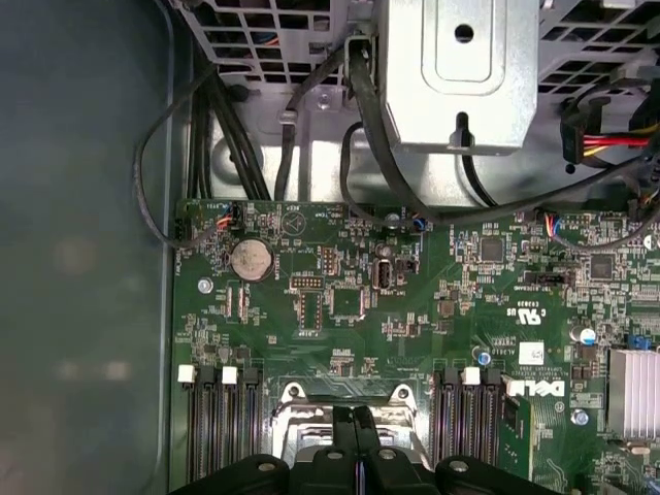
(1) Pick the farther one: the cover located at x=309, y=411 or the drive cage located at x=459, y=73.
1: the drive cage
2: the cover
Solution: 2
(2) Pick the farther one: the surface at x=14, y=144 or the green motherboard located at x=341, y=308.
1: the surface at x=14, y=144
2: the green motherboard located at x=341, y=308
Solution: 2
(3) Pick the farther one: the surface at x=429, y=135 or the surface at x=183, y=132.
1: the surface at x=183, y=132
2: the surface at x=429, y=135
Solution: 1
(4) Pick the farther one: the surface at x=565, y=341 or the surface at x=21, y=397.
1: the surface at x=21, y=397
2: the surface at x=565, y=341
Solution: 2
(5) Camera-to-surface at x=637, y=396 range?
1: 0.095 m
2: 0.200 m
Solution: 2
(6) Depth estimate for the surface at x=454, y=228, please.
1: 0.368 m
2: 0.647 m
3: 0.210 m
Solution: 3
(7) What distance is there between the drive cage located at x=459, y=73 and the surface at x=21, y=397?
1: 0.094 m
2: 0.425 m
3: 0.156 m
4: 0.257 m
Solution: 3
